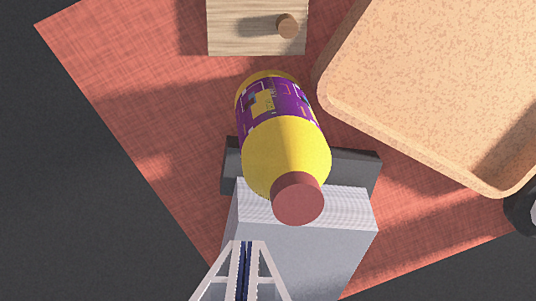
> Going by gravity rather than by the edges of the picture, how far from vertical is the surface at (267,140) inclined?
approximately 30°
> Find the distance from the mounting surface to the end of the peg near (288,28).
approximately 1.3 cm
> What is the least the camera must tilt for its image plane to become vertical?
approximately 59°
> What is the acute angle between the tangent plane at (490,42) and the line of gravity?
approximately 90°
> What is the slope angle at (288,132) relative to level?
approximately 60°
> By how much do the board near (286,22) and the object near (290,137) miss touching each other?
approximately 1.5 cm
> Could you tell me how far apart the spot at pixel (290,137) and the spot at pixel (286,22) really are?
approximately 9.5 cm
